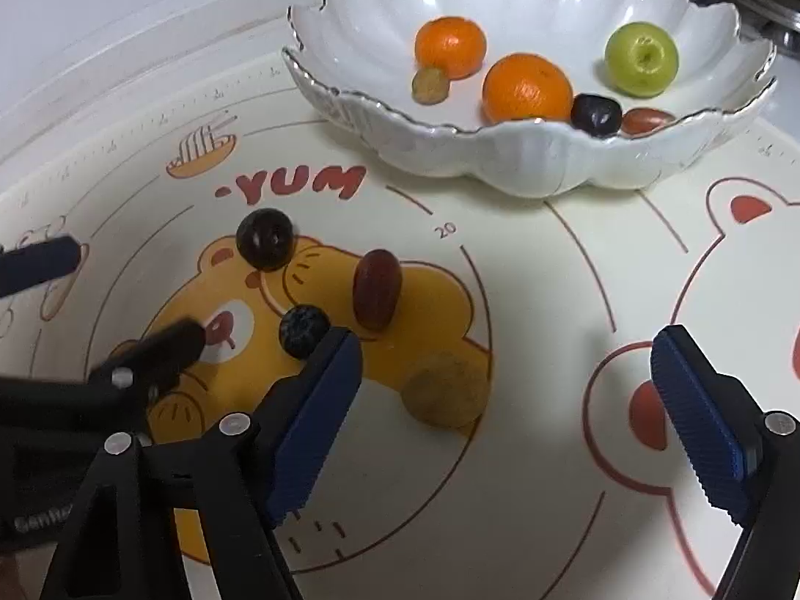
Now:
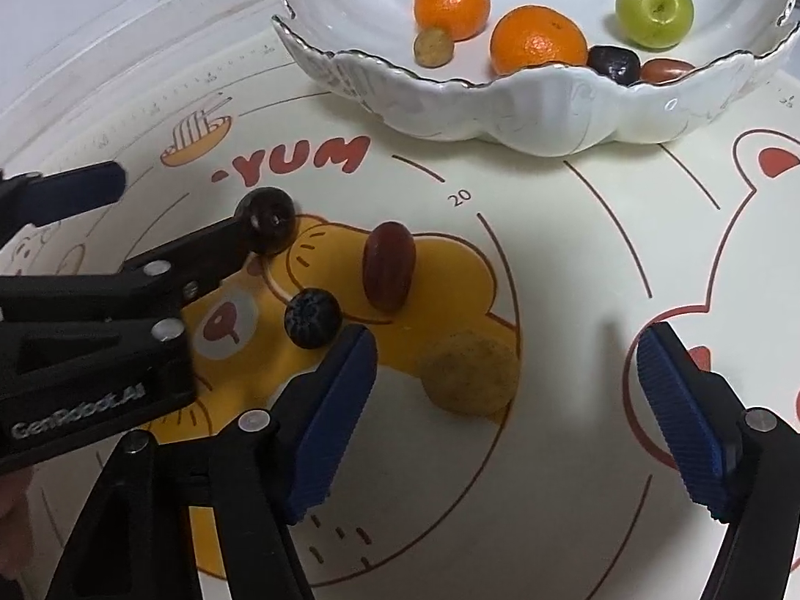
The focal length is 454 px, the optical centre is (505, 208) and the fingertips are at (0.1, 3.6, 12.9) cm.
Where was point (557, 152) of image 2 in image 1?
[537, 194]
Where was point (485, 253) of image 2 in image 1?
[465, 283]
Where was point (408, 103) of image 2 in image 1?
[403, 142]
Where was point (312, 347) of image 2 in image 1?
[303, 357]
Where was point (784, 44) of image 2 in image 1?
[757, 99]
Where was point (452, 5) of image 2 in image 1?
[451, 46]
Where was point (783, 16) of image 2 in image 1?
[761, 71]
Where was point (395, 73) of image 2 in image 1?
[392, 117]
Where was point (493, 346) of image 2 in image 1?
[466, 367]
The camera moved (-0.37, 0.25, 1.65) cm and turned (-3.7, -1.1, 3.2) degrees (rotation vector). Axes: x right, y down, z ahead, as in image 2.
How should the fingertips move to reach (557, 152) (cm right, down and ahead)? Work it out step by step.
Same point in image 1: (537, 194)
Lens distortion: small
With the camera's turn undone = (537, 194) rotated by (3.7, 1.1, -3.2) degrees = (544, 163)
Shift in x = 544 − 557 = -13 px
Pixels from centre = 544 − 505 = 39 px
Depth = (focal length × move right − pixels from centre × move ahead) ÷ shift = (454 × (-0.37) − 39 × 1.65) ÷ (-13) = (-167.98 − 64.35) ÷ (-13) = -232.33 ÷ (-13) = 17.9 cm
Right of the camera = (x − centre x) × depth ÷ focal length = (557 − 505) × 17.9 ÷ 454 = 2.1 cm
Down from the camera = (y − centre y) × depth ÷ focal length = (152 − 208) × 17.9 ÷ 454 = -2.2 cm
From the fingertips = (right, down, depth) − fingertips = (2.1, -2.2, 17.9) − (0.1, 3.6, 12.9) = (2.0, -5.8, 5.0) cm
Between the fingers? no
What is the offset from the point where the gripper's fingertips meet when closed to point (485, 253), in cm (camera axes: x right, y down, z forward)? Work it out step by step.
Same point in image 1: (465, 283)
Lens distortion: small
With the camera's turn undone = (465, 283) rotated by (3.7, 1.1, -3.2) degrees = (477, 255)
Shift in x = 477 − 485 = -8 px, too small to triangulate
Depth by eye ≈ 17.2 cm
Right of the camera = (x − centre x) × depth ÷ focal length = (485 − 505) × 17.2 ÷ 454 = -0.8 cm
Down from the camera = (y − centre y) × depth ÷ focal length = (253 − 208) × 17.2 ÷ 454 = 1.7 cm
From the fingertips = (right, down, depth) − fingertips = (-0.8, 1.7, 17.2) − (0.1, 3.6, 12.9) = (-0.9, -1.9, 4.3) cm
Between the fingers? no
